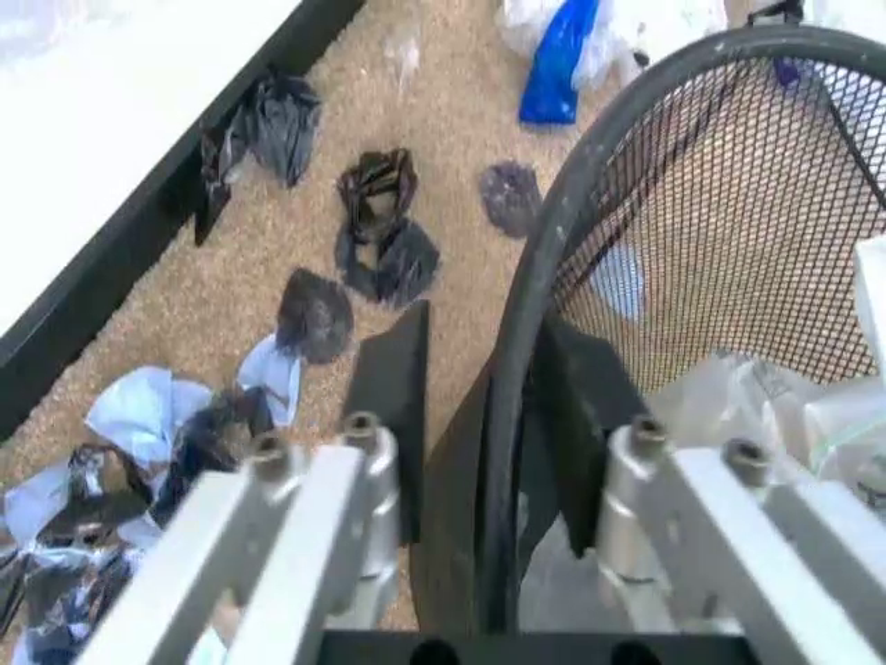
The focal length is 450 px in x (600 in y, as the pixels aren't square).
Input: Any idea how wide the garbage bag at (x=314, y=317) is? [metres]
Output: Maybe 0.057 metres.
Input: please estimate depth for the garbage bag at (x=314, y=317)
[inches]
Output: 14.0 inches.
